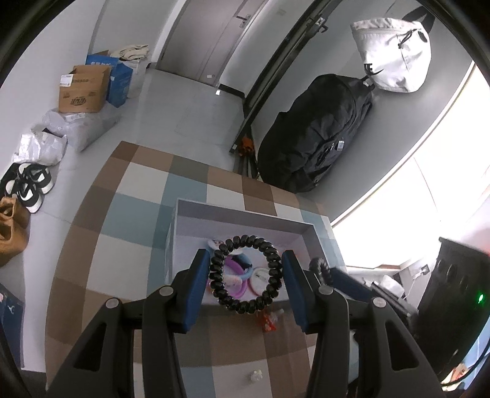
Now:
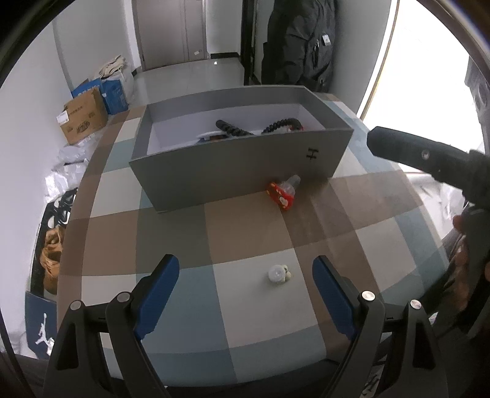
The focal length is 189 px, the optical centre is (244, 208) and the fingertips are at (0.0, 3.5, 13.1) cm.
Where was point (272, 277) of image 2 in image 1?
[253, 379]
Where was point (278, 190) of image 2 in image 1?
[267, 320]
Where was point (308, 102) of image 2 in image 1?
[307, 233]
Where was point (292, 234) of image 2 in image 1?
[267, 348]
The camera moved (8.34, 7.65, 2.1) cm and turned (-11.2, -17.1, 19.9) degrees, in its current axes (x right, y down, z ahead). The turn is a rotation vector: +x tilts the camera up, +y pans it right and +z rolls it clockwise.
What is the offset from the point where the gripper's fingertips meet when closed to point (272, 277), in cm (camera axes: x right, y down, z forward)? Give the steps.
Same point in image 1: (253, 379)
Lens distortion: too large to triangulate
Depth by eye ~ 12.1 cm
Right of the camera ~ 1.9 cm
Down from the camera ~ 4.6 cm
Offset = (right, down, depth) - fingertips = (1.9, 4.6, 12.1) - (0.0, 3.5, 13.1) = (1.9, 1.1, -1.0) cm
Is that point where the fingertips would close? yes
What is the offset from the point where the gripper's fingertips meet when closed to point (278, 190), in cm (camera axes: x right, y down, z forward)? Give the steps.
Same point in image 1: (267, 320)
Lens distortion: too large to triangulate
Depth by eye ~ 15.4 cm
Right of the camera = (x - centre x) * depth / focal length = (278 - 244) * 15.4 / 189 = 2.8 cm
Down from the camera = (y - centre y) * depth / focal length = (190 - 208) * 15.4 / 189 = -1.5 cm
Offset = (right, down, depth) - fingertips = (2.8, -1.5, 15.4) - (0.0, 3.5, 13.1) = (2.8, -5.0, 2.3) cm
Is that point where the fingertips would close? no
